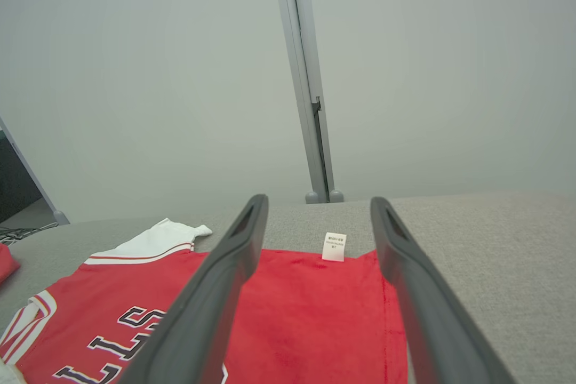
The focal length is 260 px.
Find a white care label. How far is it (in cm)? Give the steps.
Position in the image: (334, 241)
Endpoints: (332, 260), (335, 233)
Size in the image = √((335 - 332)² + (260 - 233)²) = 27 px
Physical size ≈ 3.0 cm
Depth = focal length · physical size / size in the image = 260 · 3.0 / 27 = 28.9 cm
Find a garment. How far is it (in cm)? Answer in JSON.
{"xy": [317, 332], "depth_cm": 22.0}
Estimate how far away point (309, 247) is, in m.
0.328
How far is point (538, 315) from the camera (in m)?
0.210
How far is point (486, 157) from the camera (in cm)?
62.0
